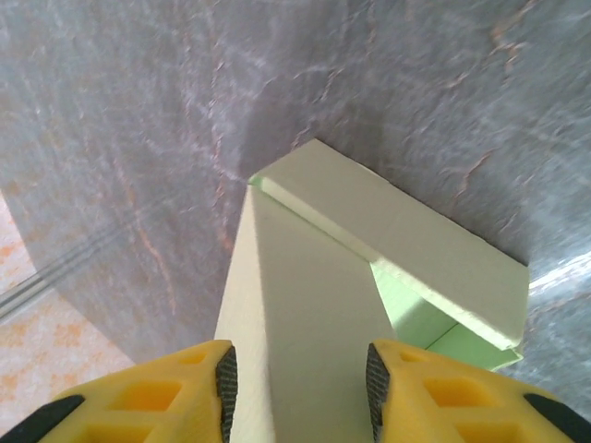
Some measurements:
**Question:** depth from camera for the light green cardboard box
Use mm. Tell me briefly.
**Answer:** About 118 millimeters from the camera.

